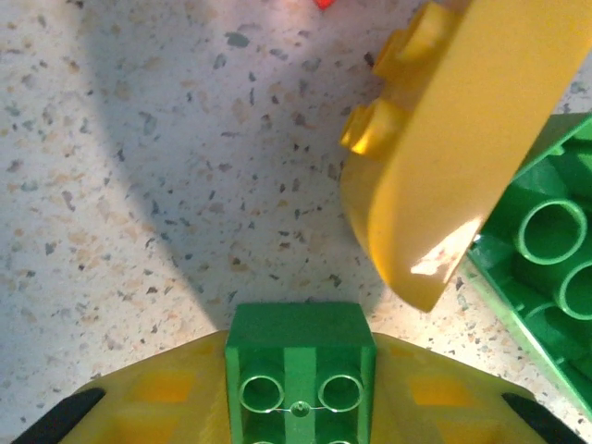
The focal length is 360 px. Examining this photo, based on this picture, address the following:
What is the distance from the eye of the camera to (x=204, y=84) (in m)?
0.080

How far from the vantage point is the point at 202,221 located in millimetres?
88

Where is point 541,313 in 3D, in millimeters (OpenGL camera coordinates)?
(57, -21, -83)

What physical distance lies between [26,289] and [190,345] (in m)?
0.047

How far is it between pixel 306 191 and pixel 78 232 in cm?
5.7

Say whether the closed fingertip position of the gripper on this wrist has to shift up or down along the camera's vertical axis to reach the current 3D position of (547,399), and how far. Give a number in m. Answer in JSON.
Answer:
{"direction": "down", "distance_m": 0.017}

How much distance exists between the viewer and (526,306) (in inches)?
2.98

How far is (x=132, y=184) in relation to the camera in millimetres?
85

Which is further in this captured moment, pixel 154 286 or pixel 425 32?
pixel 154 286

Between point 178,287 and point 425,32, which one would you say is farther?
point 178,287

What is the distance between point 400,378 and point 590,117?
0.185 ft

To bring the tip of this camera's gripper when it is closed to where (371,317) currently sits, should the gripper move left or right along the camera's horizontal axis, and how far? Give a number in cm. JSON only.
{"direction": "right", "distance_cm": 1.9}

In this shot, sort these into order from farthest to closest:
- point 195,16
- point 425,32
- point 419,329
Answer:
1. point 419,329
2. point 195,16
3. point 425,32

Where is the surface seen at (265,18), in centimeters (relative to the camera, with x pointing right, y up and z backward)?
(-0.7, 4.4, -7.7)

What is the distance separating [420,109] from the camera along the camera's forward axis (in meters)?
0.052

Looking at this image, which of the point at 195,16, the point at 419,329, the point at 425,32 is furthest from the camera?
the point at 419,329

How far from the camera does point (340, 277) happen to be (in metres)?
0.092

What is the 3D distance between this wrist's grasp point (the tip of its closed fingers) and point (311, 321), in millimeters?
14

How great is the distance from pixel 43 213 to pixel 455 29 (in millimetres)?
94

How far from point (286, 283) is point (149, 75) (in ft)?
0.191

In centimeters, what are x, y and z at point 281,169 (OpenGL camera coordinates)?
(-0.3, 1.2, -8.5)

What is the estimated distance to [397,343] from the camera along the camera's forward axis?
8.2 cm

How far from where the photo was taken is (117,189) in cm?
8.5

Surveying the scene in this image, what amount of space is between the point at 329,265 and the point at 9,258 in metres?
0.080

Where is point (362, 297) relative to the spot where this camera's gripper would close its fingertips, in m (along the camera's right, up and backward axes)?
(0.016, 0.015, -0.001)

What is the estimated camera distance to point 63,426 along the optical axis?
53mm
